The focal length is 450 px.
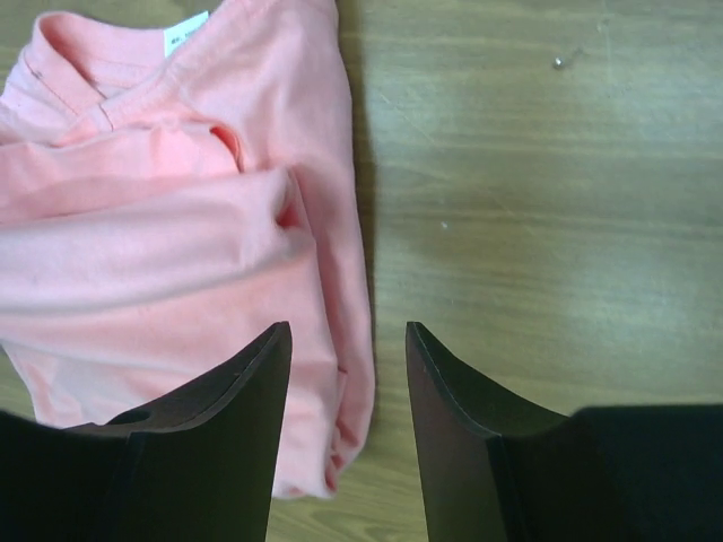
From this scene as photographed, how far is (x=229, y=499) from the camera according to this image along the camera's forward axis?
0.083 m

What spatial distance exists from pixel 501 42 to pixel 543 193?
5.8 centimetres

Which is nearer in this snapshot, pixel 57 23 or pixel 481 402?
pixel 481 402

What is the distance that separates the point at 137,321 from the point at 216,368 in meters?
0.136

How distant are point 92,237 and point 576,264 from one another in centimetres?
20.5

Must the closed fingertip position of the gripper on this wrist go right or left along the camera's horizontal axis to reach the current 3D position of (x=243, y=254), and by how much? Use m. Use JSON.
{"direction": "left", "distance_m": 0.040}

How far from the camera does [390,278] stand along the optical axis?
205 millimetres

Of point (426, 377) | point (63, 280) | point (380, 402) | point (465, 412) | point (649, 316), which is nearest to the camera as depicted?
point (465, 412)

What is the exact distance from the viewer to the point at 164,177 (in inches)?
8.23

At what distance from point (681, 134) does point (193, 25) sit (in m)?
0.200

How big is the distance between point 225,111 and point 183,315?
9.5 cm

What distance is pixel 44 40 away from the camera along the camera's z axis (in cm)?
20.1

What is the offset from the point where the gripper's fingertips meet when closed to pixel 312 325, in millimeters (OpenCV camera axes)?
(-17, 4, 49)

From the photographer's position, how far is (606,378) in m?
0.187

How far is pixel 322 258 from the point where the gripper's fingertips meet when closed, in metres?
0.057

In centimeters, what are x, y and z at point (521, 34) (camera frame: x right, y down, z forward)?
(5.6, -8.6, 15.7)

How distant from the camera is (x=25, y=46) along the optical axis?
210 mm

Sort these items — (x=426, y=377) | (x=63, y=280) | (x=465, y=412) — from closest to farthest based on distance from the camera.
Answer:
(x=465, y=412)
(x=426, y=377)
(x=63, y=280)

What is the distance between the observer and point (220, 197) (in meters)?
0.187

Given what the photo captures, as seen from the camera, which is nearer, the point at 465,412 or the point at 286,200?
the point at 465,412

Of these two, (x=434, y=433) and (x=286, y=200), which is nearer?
(x=434, y=433)

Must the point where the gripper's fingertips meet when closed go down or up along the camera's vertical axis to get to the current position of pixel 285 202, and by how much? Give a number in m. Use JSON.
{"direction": "up", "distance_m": 0.047}

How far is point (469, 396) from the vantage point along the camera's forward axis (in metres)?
0.084

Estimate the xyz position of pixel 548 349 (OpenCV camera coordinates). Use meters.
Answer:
(0.080, 0.033, 0.191)

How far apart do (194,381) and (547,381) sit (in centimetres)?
15.7

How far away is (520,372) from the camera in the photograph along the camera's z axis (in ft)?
0.652

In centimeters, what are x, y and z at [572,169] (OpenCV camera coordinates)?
(7.8, -3.9, 16.6)
